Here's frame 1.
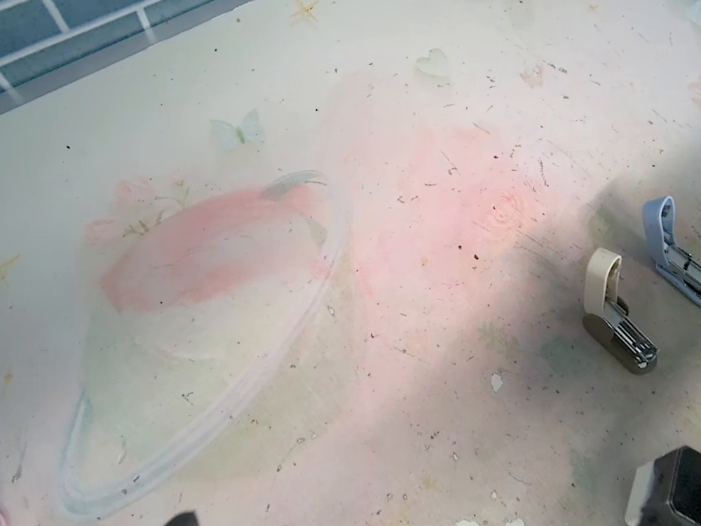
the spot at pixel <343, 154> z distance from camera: 417 millimeters
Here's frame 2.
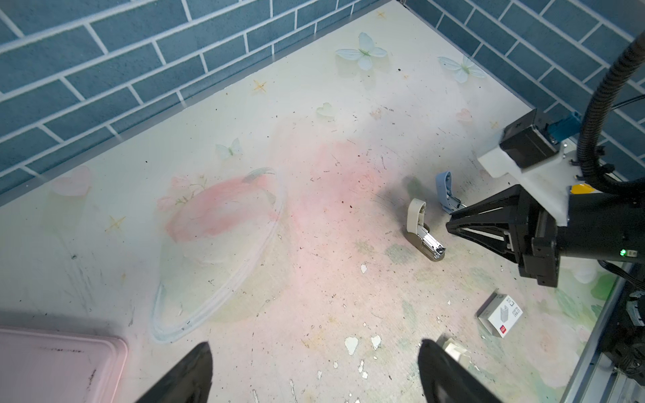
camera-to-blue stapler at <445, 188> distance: 361 millimeters
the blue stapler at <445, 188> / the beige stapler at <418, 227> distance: 77 millimeters
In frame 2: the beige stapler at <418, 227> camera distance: 347 millimeters
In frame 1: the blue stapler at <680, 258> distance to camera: 367 millimeters
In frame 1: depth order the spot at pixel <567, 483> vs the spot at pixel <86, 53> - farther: the spot at pixel <86, 53>
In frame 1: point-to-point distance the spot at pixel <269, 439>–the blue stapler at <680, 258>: 356 millimeters
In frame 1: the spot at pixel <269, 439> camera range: 337 millimeters
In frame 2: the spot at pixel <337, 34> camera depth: 518 millimeters
